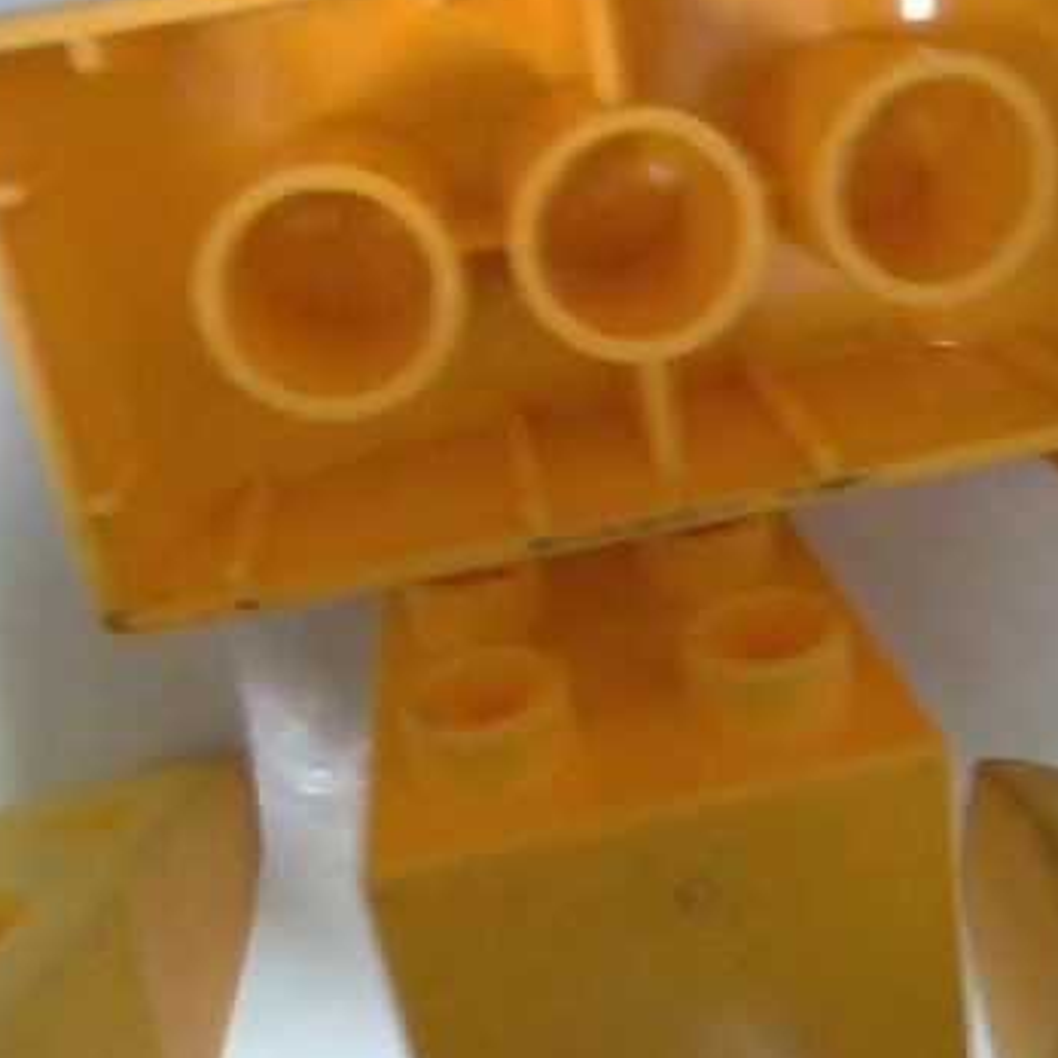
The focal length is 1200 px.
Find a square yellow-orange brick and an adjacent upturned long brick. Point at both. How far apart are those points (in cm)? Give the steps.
Square yellow-orange brick: at (647, 803), depth ≈ 6.3 cm
Adjacent upturned long brick: at (602, 224), depth ≈ 7.2 cm
Difference in the image plane ≈ 3.2 cm
Depth difference = 7.2 - 6.3 = 0.9 cm
Total distance = √(difference in the image plane² + depth difference²) = √(3.2² + 0.9²) = 3.3 cm
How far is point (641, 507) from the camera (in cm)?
6.5
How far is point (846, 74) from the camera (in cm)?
6.4
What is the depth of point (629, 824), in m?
0.062
